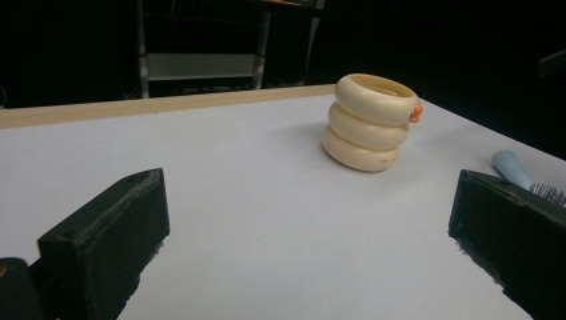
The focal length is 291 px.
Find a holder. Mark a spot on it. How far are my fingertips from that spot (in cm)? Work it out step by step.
Where the fingertips would meet: pixel (307, 179), depth ≈ 11.4 cm
Holder: pixel (370, 123), depth ≈ 32.9 cm
Ahead = object depth - fingertip depth = 32.9 - 11.4 = 21.5 cm
Right of the fingertips ≈ 9.0 cm
Down from the fingertips ≈ -4.9 cm
Straight-line distance = √(ahead² + right² + down²) = √(21.5² + 9.0² + (-4.9)²) = 23.8 cm
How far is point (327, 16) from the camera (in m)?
1.409
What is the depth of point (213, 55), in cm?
173.3
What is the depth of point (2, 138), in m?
0.297
